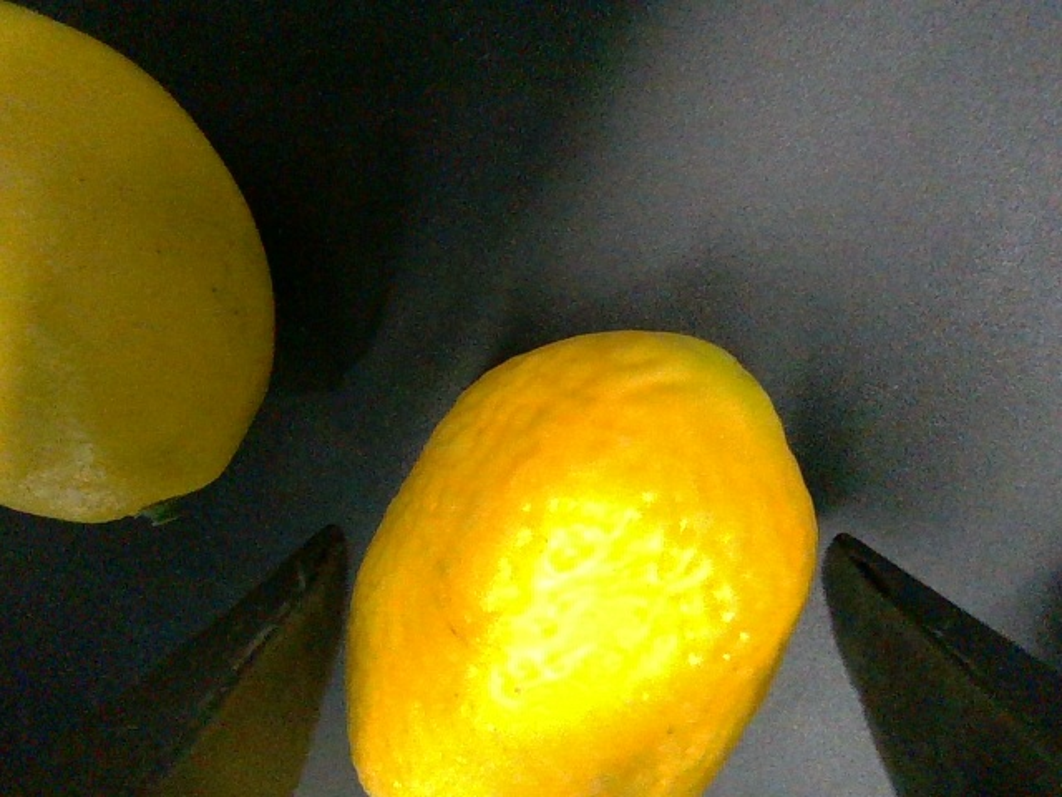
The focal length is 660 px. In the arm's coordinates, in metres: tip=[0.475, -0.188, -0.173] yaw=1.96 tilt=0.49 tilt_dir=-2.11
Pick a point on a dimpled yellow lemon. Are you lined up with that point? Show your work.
Dimpled yellow lemon: at (581, 500)
Where the gripper would land: (583, 554)
Error right in the image ≈ 0.006 m
Error up in the image ≈ 0.017 m
Image right, in the arm's axes = (cos(yaw), sin(yaw)) = (cos(1.96), sin(1.96)) = (-0.379, 0.925)
Image up, in the arm's axes = (-sin(yaw), cos(yaw)) = (-0.925, -0.379)
Move = error right × image right + error up × image up = 0.006 × (-0.379, 0.925) + 0.017 × (-0.925, -0.379) = (-0.018, -0.001) m
Goal = tip + move = (0.475, -0.188) + (-0.018, -0.001) = (0.457, -0.189) m
Distance to move = √((-0.018)² + (-0.001)²) = 0.018 m
Lined up (within 0.02 m)? 0.018 < 0.02, so yes
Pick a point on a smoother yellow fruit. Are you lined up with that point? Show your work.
Smoother yellow fruit: at (116, 283)
Where the gripper would land: (583, 554)
Error right in the image ≈ -0.054 m
Error up in the image ≈ 0.039 m
Image right, in the arm's axes = (cos(yaw), sin(yaw)) = (cos(1.96), sin(1.96)) = (-0.379, 0.925)
Image up, in the arm's axes = (-sin(yaw), cos(yaw)) = (-0.925, -0.379)
Move = error right × image right + error up × image up = -0.054 × (-0.379, 0.925) + 0.039 × (-0.925, -0.379) = (-0.016, -0.065) m
Goal = tip + move = (0.475, -0.188) + (-0.016, -0.065) = (0.459, -0.253) m
Distance to move = √((-0.016)² + (-0.065)²) = 0.067 m
Lined up (within 0.02 m)? 0.067 ≥ 0.02, so no
